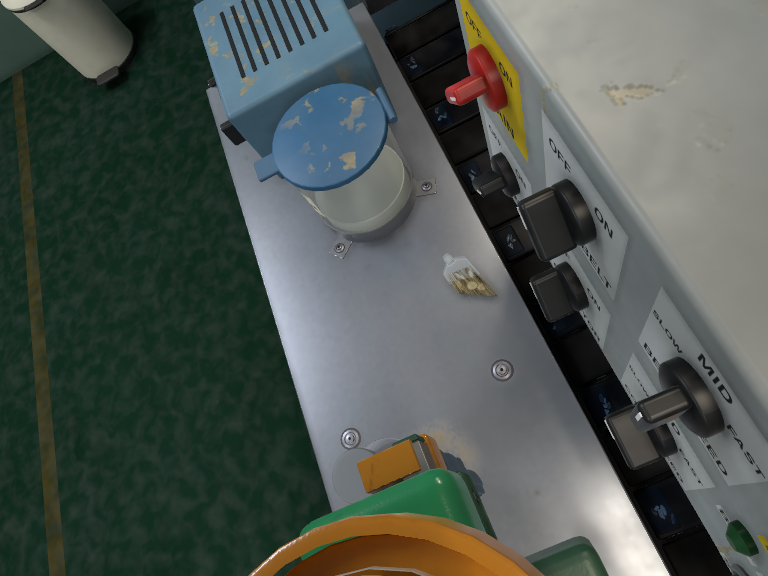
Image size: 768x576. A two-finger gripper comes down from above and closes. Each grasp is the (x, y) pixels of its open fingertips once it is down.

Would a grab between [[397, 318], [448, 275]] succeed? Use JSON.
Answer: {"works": false, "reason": "finger_hits_object"}

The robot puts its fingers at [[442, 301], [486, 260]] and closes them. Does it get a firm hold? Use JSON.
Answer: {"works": true}

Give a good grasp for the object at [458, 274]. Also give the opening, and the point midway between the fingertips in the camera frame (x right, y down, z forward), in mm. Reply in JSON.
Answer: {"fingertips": [[455, 304], [487, 266]], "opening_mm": 50, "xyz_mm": [87, -2, 554]}

